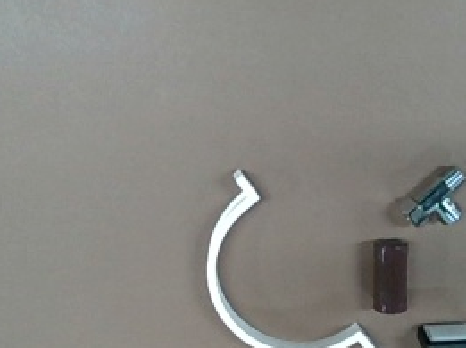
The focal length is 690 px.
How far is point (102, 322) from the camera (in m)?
0.624
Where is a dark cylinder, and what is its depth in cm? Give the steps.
Position in the image: (390, 250)
Edge pixels: (391, 240), (391, 313)
Span in the image = 313 - 240 = 73 px
Physical span: about 6.4 cm
Depth = focal length * physical span / span in the image = 690 * 6.4 / 73 = 60.5 cm
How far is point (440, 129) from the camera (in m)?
0.586
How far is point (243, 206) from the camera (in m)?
0.587
